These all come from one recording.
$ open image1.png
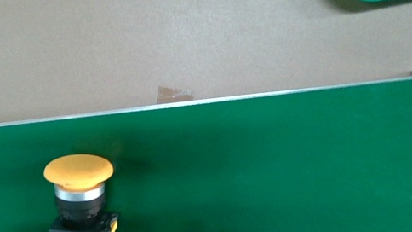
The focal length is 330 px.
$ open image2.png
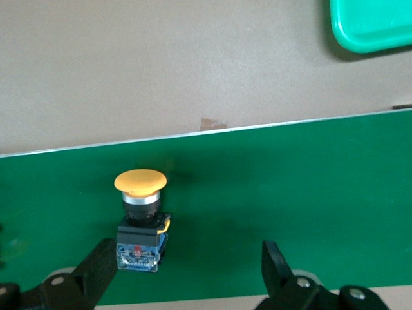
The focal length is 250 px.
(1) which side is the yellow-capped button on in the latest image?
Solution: Left.
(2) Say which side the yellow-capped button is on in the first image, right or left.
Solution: Left.
